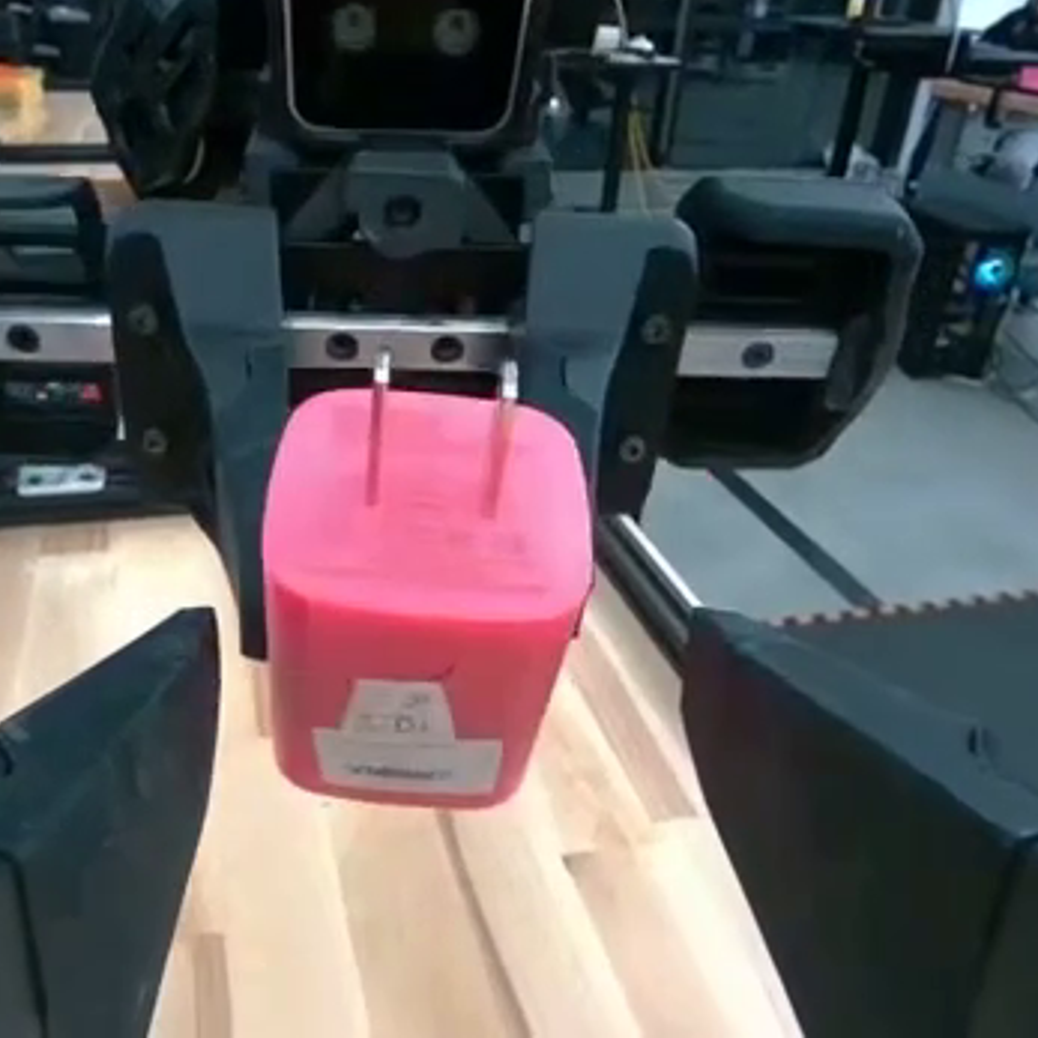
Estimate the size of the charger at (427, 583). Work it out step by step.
Physical size ≈ 4.8 cm
Opposite edges: (427, 393), (427, 806)
Apparent size = 806 - 393 = 413 px
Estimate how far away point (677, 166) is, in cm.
486.6
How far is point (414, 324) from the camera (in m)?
0.183
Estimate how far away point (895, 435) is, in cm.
269.5
